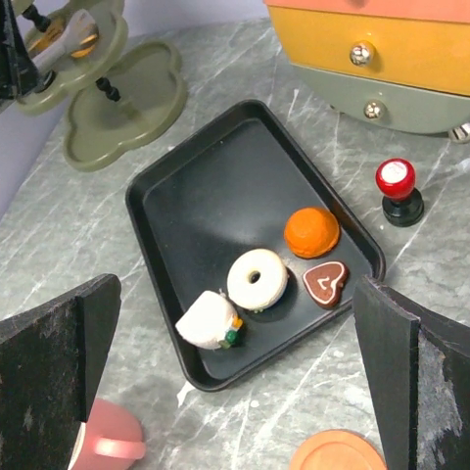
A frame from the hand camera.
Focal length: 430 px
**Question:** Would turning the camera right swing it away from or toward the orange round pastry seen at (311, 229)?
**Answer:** toward

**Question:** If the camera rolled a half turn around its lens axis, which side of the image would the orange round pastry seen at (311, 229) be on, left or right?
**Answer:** left

